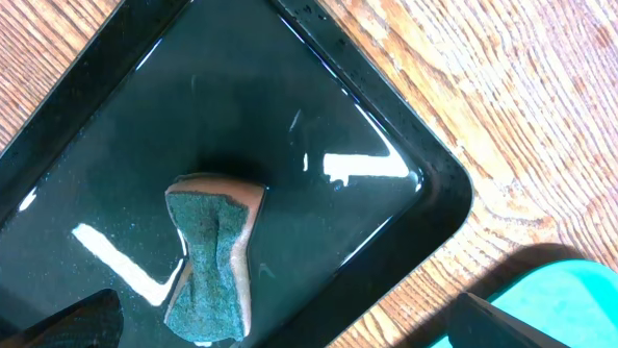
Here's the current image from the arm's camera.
In the tool frame, what's the up-or-down component of the offset to the wet plate located at (235, 90) from the tool axis? No need to be exact. Answer: Jog 39 mm up.
Please estimate how far the light blue plate located at (563, 297) lies ahead of the gripper tips along its pointing axis. No need to be exact. Answer: Approximately 107 mm.
Distance from the end of the fingers to the sponge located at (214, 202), please. No need to be exact. Answer: 88 mm.
For alignment with the light blue plate located at (563, 297), is a rightward move of the end effector required? (Y/N) Answer: Y
What lateral offset do the fingertips have to make up to be aligned with the wet plate located at (235, 90)? No need to be exact. Answer: 27 mm to the left.
